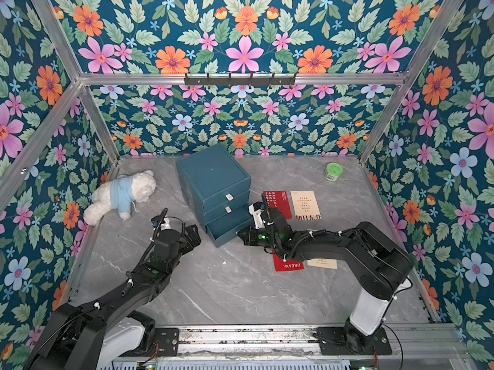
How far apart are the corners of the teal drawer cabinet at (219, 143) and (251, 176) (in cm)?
18.2
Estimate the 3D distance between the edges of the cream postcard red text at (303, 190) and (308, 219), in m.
0.133
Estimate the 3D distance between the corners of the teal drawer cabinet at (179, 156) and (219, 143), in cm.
15.0
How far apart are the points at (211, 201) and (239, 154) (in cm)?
49.8
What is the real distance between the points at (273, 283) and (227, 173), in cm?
39.9
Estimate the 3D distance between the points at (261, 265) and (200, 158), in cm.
42.7
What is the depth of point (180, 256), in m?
0.767
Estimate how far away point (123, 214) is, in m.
0.985
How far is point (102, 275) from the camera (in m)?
0.871
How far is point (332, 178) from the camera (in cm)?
111.9
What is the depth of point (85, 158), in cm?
104.0
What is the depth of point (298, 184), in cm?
113.7
